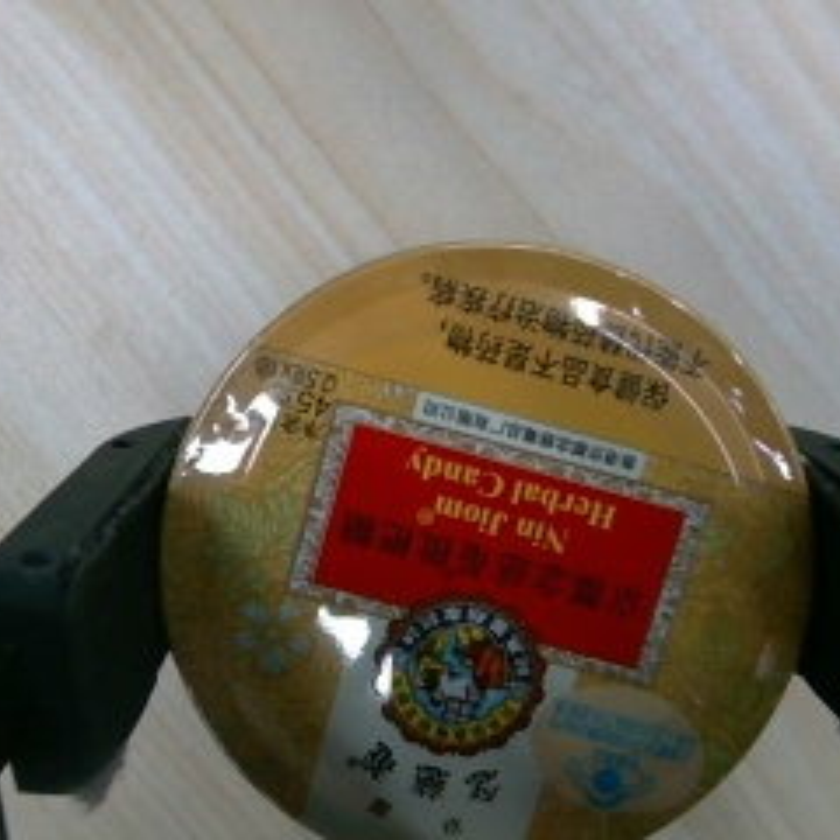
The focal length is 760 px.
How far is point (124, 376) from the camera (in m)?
0.12
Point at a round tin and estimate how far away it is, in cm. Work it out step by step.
Location: (484, 516)
Edges: (162, 540), (806, 540)
Apparent size = 806 − 162 = 644 px
Real size ≈ 6.2 cm
Depth = focal length × real size / apparent size = 760 × 6.2 / 644 = 7.3 cm
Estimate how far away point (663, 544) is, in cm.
7.2
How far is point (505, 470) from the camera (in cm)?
7.1
